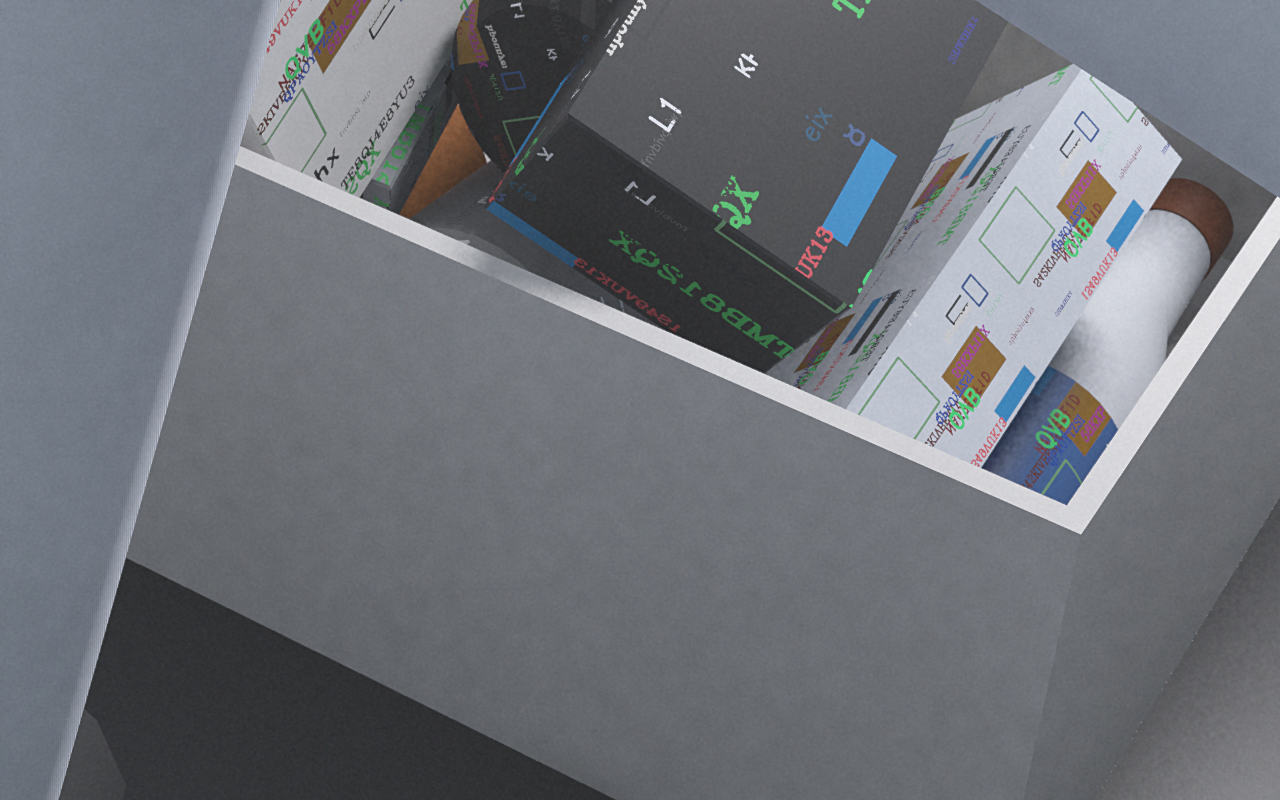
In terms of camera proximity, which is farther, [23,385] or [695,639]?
[695,639]

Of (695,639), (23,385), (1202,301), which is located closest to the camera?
(23,385)

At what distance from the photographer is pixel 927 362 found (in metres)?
0.802

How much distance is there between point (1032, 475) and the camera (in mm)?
860

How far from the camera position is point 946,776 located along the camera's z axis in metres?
0.768

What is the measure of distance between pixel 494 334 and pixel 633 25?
0.081 meters

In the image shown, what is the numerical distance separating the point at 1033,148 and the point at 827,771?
0.178m

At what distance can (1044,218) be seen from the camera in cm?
83.5

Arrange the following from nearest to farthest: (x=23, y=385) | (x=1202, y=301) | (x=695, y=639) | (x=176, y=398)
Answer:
(x=23, y=385)
(x=695, y=639)
(x=176, y=398)
(x=1202, y=301)

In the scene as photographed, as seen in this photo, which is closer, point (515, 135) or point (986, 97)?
point (515, 135)

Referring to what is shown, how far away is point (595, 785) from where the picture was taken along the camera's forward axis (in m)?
0.849

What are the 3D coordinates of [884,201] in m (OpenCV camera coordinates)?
(0.059, -0.048, 0.754)

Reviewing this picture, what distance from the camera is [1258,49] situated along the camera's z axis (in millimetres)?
373

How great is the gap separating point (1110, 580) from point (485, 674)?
0.185 m

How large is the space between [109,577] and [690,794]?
29.7 cm

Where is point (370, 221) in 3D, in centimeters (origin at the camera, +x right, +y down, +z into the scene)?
(-6.5, -4.3, 75.5)

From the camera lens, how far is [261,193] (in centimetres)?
76.9

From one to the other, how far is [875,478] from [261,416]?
18.9 cm

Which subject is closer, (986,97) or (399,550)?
(399,550)

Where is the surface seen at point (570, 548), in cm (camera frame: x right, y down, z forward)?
(-1.8, 3.7, 79.1)

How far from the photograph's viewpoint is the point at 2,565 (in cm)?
52.7

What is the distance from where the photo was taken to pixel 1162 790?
2.820ft

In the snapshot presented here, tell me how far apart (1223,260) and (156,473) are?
0.360 meters
